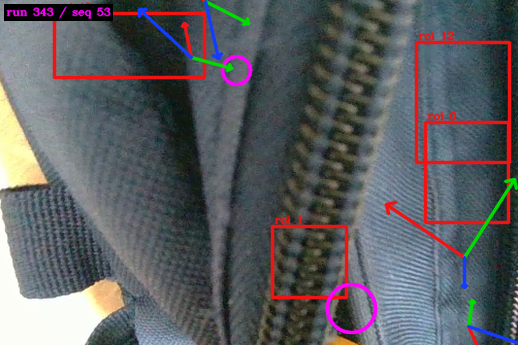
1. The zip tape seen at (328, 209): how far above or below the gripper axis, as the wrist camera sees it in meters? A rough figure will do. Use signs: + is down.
-0.05
